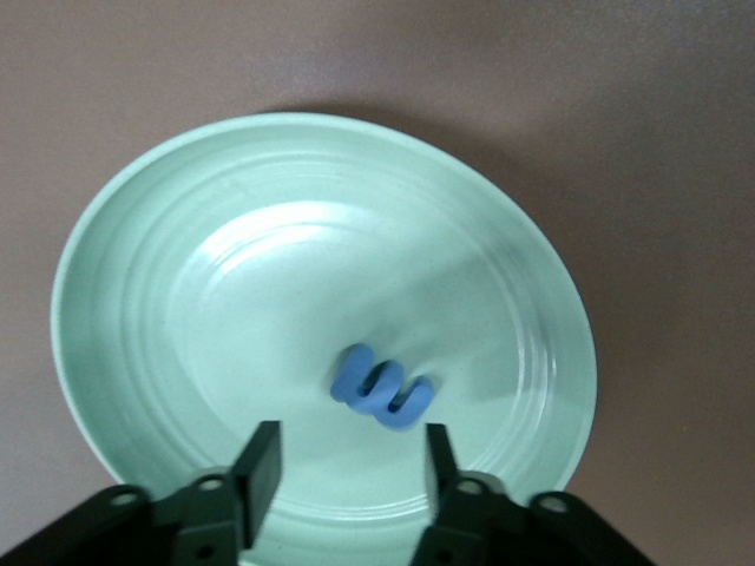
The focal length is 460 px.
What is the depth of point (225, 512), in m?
0.102
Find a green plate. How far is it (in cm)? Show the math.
Position in the image: (236, 177)
Edge pixels: (52, 339), (592, 339)
Size in pixels = 592 − 52 = 540 px
Physical size ≈ 19.2 cm
Distance from the camera = focal length × physical size / size in pixels = 460 × 19.2 / 540 = 16.4 cm
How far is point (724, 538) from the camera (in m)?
0.204
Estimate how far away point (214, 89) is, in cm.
15.7
